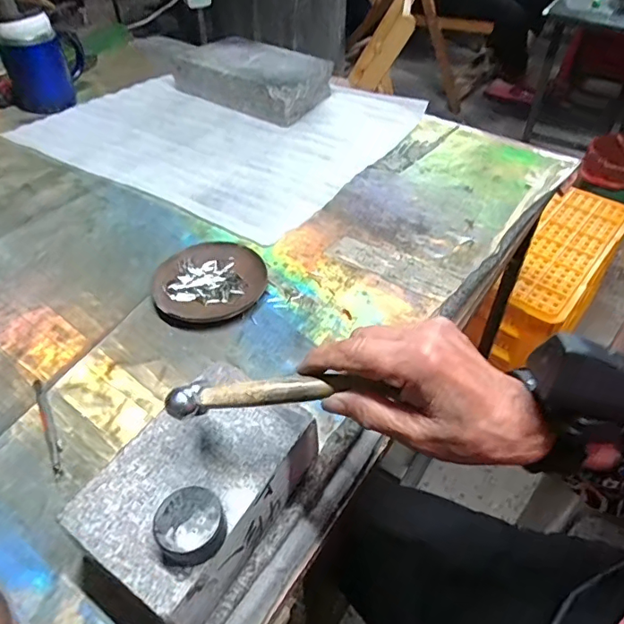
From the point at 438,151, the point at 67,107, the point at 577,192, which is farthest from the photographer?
the point at 577,192

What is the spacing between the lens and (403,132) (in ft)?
2.62

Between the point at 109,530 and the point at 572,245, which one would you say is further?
the point at 572,245

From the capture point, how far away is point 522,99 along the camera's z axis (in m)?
2.23

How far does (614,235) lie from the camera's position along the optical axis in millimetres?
1091

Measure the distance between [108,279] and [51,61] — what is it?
477 mm

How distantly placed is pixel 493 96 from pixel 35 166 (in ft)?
6.87

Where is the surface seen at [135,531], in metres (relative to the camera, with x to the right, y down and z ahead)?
(-0.104, 0.130, 0.303)

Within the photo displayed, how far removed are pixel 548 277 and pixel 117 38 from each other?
1.03 metres

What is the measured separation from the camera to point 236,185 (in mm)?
666

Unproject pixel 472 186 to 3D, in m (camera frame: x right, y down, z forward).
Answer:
(0.219, -0.171, 0.669)

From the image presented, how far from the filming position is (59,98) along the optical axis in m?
0.83

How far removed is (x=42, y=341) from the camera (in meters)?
0.48

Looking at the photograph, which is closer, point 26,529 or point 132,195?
point 26,529

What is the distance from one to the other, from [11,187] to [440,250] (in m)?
0.56

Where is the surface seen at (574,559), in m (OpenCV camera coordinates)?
(0.228, 0.215, 0.423)

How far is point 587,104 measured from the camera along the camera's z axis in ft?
6.99

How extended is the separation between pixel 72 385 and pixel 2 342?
0.313ft

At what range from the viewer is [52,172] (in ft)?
2.29

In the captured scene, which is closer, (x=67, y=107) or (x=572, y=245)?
(x=67, y=107)

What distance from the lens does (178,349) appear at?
1.558ft

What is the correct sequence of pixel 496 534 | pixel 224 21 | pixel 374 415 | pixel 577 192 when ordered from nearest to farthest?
pixel 374 415
pixel 496 534
pixel 577 192
pixel 224 21

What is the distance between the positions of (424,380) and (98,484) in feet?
0.71
